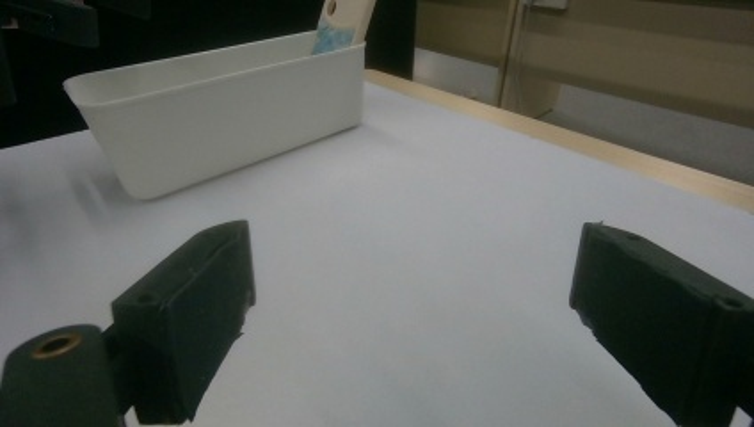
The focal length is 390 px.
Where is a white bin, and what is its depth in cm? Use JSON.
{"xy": [192, 114], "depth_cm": 33.3}
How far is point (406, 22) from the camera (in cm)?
139.6
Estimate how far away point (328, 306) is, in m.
0.25
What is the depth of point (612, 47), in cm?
140.0
